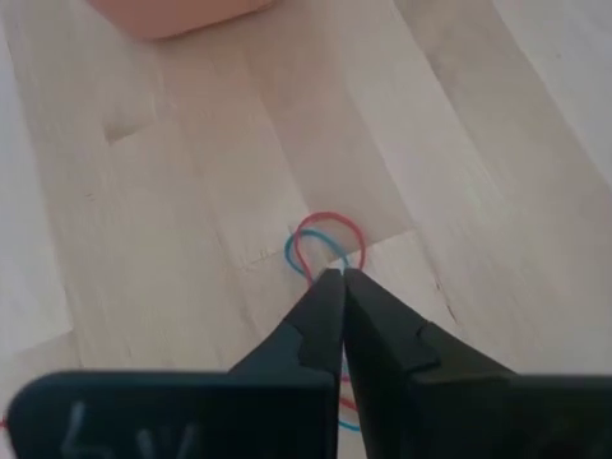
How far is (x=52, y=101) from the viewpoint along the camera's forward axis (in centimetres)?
25.0

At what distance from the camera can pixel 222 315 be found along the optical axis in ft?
0.688

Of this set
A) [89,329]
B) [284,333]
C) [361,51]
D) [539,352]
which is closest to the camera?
[284,333]

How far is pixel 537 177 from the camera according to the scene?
0.210m

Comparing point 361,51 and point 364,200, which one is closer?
point 364,200

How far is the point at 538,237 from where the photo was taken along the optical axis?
203 mm

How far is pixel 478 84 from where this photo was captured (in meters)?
0.225

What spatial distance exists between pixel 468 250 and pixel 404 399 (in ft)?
0.523

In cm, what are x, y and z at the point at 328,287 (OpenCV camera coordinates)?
(0.5, 1.3, 9.6)

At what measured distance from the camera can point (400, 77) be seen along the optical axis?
0.231 meters

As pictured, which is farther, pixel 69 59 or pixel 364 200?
pixel 69 59

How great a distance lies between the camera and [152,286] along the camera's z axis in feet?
0.711

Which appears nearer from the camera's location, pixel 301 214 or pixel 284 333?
pixel 284 333

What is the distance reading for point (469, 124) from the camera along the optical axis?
0.221 m

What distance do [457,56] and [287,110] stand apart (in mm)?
99

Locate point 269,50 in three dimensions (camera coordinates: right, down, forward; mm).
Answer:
(-22, -106, 244)

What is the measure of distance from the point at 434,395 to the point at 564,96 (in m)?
0.224

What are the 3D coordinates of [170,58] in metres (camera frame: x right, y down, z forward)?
(-0.083, -0.105, 0.249)

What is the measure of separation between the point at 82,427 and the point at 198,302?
0.182m

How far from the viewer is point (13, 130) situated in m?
0.248

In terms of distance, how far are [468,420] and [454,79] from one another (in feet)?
0.723

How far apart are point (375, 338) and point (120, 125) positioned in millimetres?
223

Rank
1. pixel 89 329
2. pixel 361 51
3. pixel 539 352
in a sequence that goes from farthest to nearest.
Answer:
pixel 361 51 > pixel 89 329 > pixel 539 352
